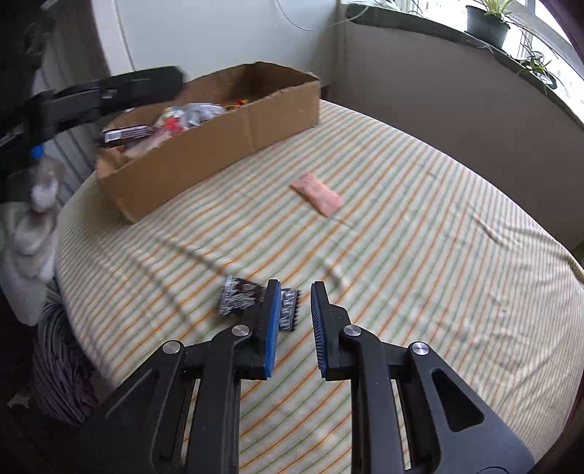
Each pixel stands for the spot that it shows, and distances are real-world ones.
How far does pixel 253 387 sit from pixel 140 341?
0.306ft

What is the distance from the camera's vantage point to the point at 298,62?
0.512 meters

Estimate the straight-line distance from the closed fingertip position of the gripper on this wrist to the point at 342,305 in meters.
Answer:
0.038

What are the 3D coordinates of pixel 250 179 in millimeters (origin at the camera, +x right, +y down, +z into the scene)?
(-41, -49, 214)

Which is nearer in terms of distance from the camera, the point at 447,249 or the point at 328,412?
the point at 328,412

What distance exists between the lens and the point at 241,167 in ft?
0.737

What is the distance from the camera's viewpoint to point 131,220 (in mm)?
182

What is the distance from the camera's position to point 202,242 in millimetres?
172

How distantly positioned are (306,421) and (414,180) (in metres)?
0.234

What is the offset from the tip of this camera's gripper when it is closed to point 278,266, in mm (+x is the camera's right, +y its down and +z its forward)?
(-12, -10, 32)

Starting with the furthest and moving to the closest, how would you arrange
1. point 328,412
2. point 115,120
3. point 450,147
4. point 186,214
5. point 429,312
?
point 450,147 > point 115,120 > point 186,214 > point 429,312 > point 328,412

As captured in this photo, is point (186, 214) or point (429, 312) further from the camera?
point (186, 214)

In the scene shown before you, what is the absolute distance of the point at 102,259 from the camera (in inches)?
6.49

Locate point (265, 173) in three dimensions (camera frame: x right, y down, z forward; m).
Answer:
(-0.028, -0.057, 0.218)

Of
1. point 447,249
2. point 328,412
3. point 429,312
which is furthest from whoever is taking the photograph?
point 447,249

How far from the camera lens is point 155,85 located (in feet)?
0.241

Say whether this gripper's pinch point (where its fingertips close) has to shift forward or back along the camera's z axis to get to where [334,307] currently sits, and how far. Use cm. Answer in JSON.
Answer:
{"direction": "back", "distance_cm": 3.5}

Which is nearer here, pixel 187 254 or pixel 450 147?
pixel 187 254

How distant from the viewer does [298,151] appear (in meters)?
0.236

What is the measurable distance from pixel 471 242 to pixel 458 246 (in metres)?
0.020

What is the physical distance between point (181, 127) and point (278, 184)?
107 millimetres

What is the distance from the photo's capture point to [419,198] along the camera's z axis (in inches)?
7.65

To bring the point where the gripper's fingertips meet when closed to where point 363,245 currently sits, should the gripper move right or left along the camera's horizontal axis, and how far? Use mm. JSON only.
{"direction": "right", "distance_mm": 54}

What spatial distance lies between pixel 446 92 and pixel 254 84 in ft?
1.734

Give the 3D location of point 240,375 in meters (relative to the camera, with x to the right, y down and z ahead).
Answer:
(-0.018, 0.049, 0.063)

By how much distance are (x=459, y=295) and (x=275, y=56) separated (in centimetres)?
61.0

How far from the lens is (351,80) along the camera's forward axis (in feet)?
2.068
